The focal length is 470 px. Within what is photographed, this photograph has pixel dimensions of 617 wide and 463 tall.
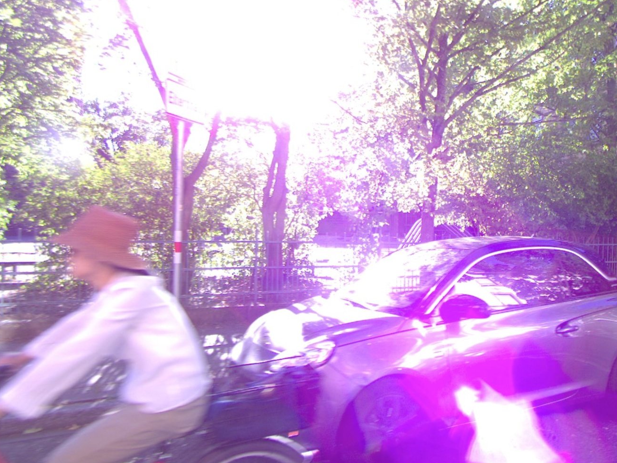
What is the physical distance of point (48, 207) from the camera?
28.7 ft

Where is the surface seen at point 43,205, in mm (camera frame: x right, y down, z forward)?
(-4557, -440, 8807)

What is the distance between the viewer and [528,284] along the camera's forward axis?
4437mm

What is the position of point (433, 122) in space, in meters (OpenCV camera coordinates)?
(2.53, -2.11, 9.17)

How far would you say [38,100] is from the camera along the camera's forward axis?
1692cm

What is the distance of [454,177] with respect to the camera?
30.5ft

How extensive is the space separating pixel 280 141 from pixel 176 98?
10.7 ft

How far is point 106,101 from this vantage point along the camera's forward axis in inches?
2787

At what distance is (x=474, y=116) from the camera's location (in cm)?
1033

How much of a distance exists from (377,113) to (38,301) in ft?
18.6

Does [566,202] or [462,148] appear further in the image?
[566,202]

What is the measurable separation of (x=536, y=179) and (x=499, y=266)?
6.08 m

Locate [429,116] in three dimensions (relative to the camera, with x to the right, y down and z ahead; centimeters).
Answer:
(256, -233, 954)

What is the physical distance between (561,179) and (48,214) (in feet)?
34.6

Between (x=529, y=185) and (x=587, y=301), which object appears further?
(x=529, y=185)

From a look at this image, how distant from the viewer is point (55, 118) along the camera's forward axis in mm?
19453

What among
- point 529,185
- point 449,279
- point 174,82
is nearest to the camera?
point 449,279

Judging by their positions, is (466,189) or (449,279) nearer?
(449,279)

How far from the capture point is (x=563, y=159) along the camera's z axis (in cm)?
877

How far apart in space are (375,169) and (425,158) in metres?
1.42

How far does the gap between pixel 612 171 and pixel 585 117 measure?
1.80m

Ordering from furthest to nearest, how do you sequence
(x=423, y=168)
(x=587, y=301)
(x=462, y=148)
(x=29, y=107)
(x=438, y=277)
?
(x=29, y=107) > (x=462, y=148) > (x=423, y=168) > (x=587, y=301) > (x=438, y=277)

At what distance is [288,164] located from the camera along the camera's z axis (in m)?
9.57
